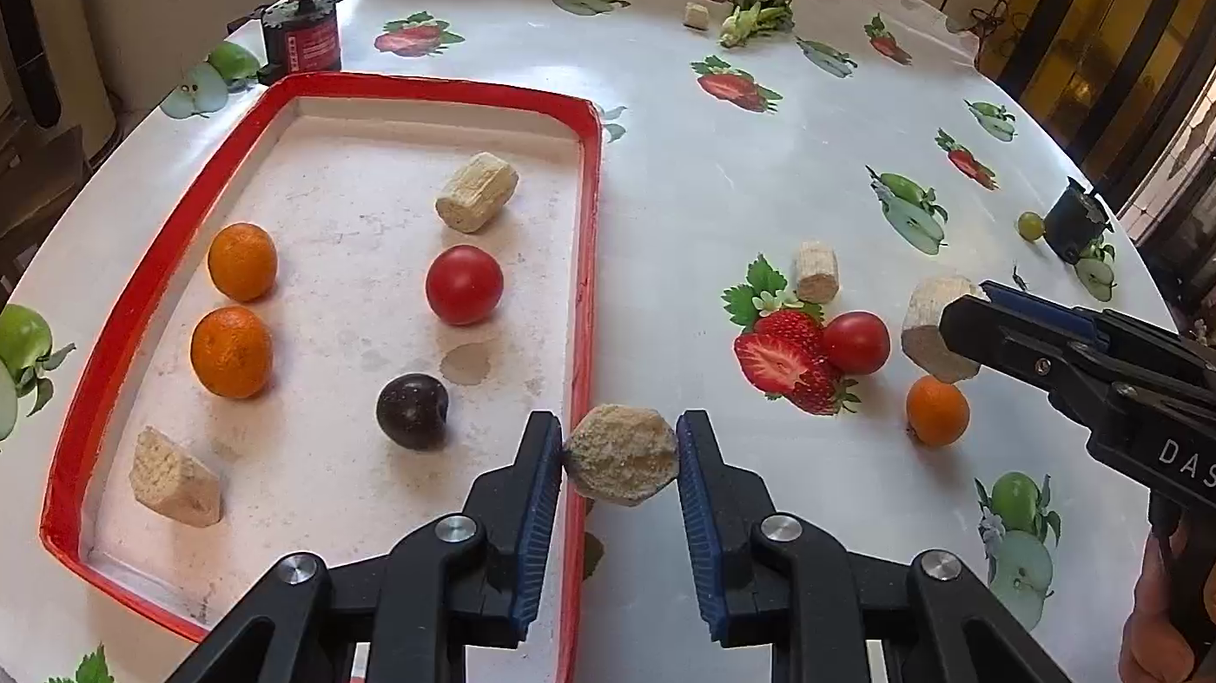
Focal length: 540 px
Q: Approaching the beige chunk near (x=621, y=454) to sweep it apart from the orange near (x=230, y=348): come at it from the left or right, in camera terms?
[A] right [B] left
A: B
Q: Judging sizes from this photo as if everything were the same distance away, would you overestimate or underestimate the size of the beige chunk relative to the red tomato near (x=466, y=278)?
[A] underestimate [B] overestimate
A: B
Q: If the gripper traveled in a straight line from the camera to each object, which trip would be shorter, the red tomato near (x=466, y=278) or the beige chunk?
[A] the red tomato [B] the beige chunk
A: B
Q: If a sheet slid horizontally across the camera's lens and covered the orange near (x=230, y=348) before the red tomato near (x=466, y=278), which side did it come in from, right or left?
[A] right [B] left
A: B
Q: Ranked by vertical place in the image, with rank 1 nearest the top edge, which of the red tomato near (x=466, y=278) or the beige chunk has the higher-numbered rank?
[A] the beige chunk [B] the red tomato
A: A
